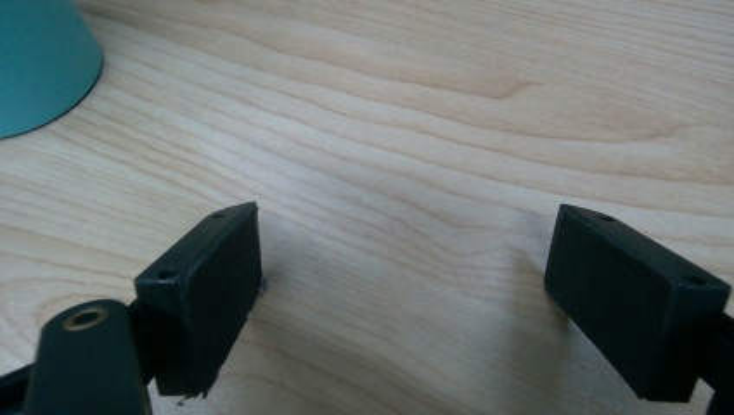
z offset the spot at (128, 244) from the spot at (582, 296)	0.031 m
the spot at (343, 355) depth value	0.095 m
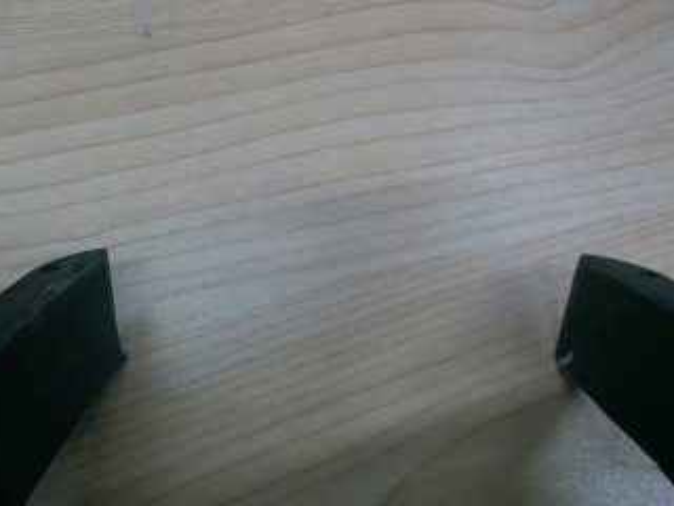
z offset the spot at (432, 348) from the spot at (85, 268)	0.027 m
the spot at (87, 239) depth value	0.102 m
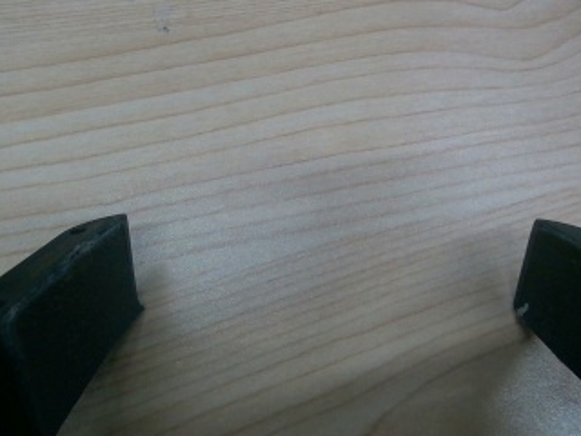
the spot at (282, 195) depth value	0.109 m
